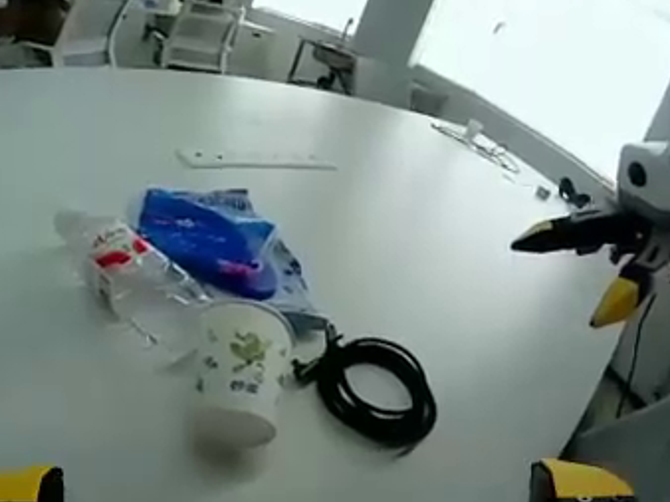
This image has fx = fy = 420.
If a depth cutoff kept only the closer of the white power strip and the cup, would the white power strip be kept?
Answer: No
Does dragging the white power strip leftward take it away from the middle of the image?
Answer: Yes
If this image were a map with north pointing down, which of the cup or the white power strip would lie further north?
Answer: The cup
